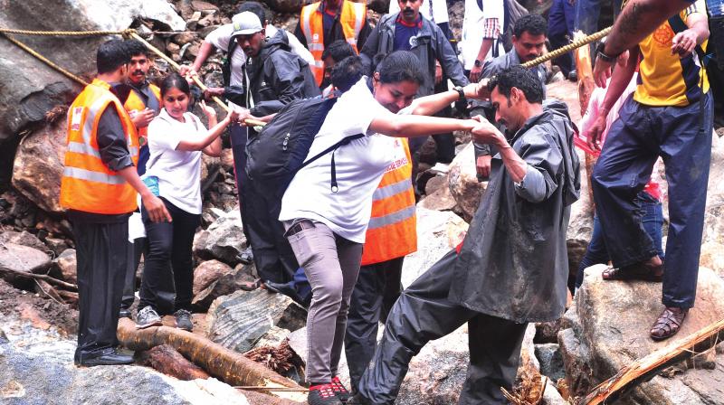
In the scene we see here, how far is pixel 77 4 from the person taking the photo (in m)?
9.48

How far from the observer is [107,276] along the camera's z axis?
5328 millimetres

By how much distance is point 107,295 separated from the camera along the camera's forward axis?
5336 mm

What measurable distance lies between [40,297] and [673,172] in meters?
5.53

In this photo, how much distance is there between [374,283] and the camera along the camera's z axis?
5402mm

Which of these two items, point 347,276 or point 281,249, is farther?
point 281,249

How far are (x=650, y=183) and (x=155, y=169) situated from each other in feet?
12.3

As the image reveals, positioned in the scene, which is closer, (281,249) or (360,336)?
(360,336)

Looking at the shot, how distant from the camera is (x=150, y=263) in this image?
6734 mm

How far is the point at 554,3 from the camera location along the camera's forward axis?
10094mm

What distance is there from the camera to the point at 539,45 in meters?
6.36

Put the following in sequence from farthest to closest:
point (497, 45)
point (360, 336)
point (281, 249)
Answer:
point (497, 45) > point (281, 249) > point (360, 336)

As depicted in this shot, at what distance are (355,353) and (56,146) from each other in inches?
212

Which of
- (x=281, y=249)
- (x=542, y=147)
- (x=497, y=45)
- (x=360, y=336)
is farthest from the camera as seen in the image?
(x=497, y=45)

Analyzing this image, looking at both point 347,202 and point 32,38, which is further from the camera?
point 32,38

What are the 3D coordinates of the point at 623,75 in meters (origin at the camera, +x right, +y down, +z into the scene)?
(1.63, -0.80, 5.23)

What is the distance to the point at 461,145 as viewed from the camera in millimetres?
10750

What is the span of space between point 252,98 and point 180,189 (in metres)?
1.09

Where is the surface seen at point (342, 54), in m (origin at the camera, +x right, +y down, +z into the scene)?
(-0.18, -1.36, 7.67)

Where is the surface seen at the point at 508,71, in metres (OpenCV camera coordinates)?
(0.78, -0.70, 4.45)

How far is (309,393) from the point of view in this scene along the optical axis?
4703 millimetres

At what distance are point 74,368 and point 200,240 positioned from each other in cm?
387

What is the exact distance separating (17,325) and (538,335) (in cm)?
418
